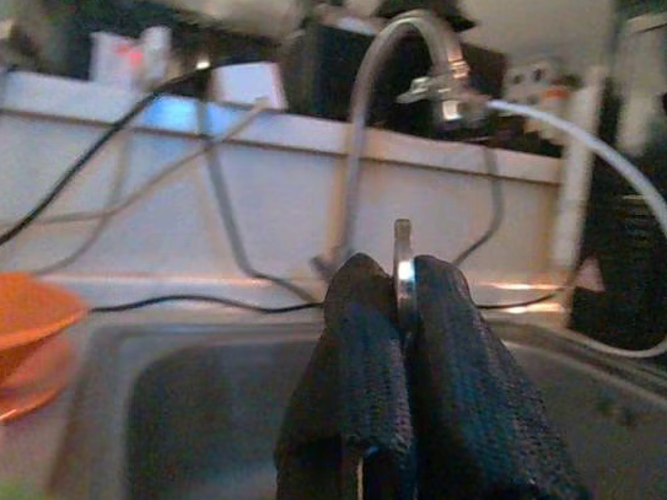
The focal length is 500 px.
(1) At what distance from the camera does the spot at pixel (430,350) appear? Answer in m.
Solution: Roughly 0.069 m from the viewpoint.
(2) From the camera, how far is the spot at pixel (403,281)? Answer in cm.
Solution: Approximately 7.9 cm.
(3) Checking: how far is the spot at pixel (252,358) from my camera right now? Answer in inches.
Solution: The spot at pixel (252,358) sits about 20.2 in away.
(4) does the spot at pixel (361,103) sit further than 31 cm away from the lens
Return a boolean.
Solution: True
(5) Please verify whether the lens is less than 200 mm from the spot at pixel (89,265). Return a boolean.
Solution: False
